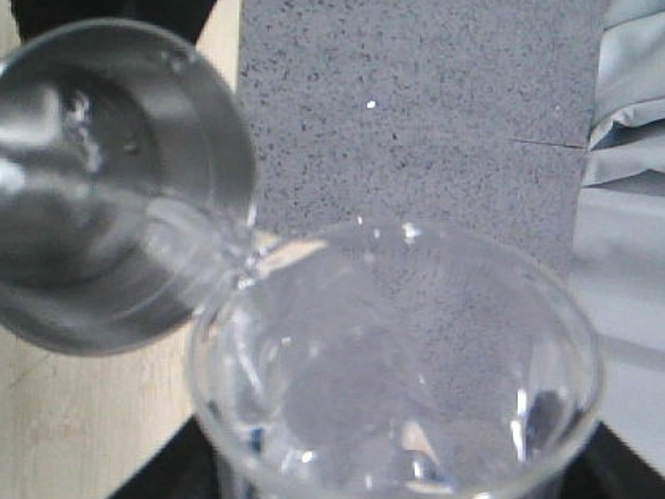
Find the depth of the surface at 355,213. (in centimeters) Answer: 38.7 centimeters
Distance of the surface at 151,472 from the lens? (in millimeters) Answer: 93 millimeters
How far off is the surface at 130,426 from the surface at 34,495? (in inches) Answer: 1.5 inches
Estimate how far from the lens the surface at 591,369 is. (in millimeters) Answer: 356 millimeters
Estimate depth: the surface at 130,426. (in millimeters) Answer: 294 millimeters
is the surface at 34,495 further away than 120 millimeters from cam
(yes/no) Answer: Yes
